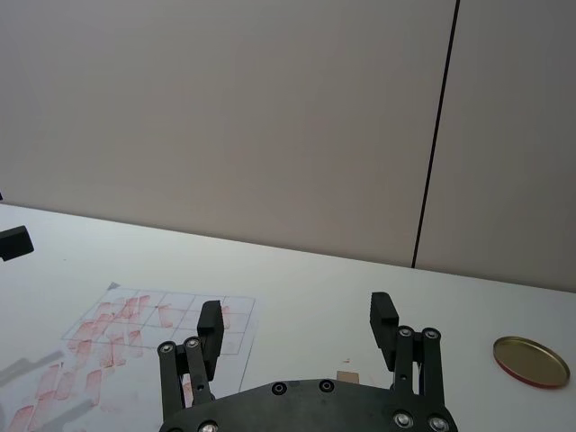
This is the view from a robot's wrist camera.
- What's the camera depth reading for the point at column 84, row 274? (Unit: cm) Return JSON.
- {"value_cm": 49.3}
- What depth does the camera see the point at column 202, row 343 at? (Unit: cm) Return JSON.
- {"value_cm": 14.3}
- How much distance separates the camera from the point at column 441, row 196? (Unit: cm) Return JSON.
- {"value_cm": 47.2}
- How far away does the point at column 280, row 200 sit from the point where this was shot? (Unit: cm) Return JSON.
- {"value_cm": 54.7}
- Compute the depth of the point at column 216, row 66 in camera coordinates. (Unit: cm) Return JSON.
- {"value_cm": 49.5}
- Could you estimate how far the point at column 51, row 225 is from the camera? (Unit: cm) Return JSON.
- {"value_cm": 62.6}
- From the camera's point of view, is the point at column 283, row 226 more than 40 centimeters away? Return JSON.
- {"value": true}
